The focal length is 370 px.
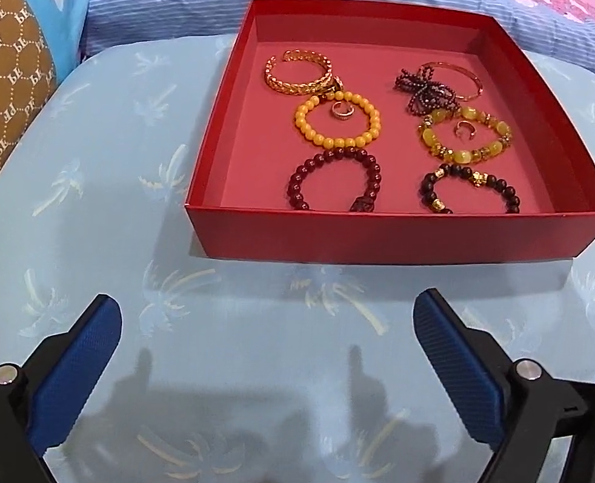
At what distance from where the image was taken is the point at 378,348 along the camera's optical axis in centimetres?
17.9

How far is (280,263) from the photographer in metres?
0.20

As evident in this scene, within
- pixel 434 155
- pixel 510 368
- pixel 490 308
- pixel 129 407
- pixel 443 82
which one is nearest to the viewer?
pixel 510 368

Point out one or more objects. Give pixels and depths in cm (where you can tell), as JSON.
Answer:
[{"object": "red tray", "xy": [385, 239], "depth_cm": 17.6}, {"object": "dark red bead bracelet", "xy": [334, 181]}, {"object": "yellow bead bracelet", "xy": [337, 124]}, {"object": "gold chain bangle", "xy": [300, 75]}]

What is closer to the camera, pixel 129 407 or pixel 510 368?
pixel 510 368

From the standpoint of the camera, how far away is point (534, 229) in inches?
6.58

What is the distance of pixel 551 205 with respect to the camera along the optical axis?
21.9cm

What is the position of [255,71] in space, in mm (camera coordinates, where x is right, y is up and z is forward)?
(-35, 146, 295)

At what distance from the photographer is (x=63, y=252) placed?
0.668 ft

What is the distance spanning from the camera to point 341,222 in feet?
0.54

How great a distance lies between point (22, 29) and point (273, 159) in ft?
0.90

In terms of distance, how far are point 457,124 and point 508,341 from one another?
0.16 metres

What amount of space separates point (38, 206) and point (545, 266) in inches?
13.59

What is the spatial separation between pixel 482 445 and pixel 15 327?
0.27 m

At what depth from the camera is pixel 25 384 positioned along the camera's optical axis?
63 millimetres

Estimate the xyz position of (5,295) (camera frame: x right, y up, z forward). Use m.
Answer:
(-0.184, -0.043, 0.184)

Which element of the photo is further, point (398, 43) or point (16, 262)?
point (398, 43)

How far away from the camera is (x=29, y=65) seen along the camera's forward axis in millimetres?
254
